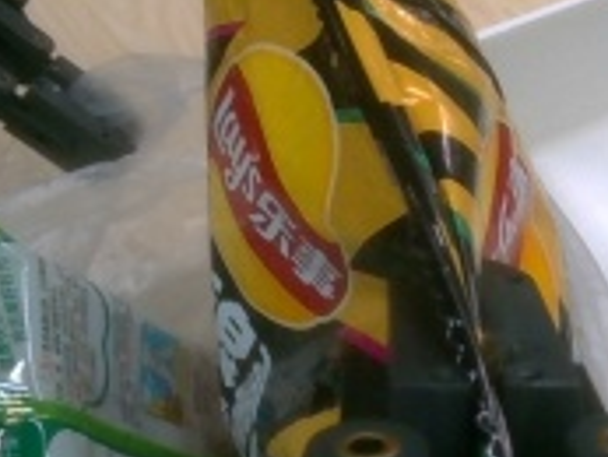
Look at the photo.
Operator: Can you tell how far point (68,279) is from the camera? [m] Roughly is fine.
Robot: 0.20 m
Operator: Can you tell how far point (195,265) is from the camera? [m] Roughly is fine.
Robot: 0.27 m
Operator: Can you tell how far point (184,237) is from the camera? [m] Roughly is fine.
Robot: 0.27 m
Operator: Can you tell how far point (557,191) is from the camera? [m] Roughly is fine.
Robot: 0.35 m
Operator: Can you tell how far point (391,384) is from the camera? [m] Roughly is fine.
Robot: 0.08 m
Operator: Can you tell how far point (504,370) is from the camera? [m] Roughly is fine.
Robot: 0.08 m
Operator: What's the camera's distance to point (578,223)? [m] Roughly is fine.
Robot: 0.34 m
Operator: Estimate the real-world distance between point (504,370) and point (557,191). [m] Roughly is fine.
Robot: 0.29 m
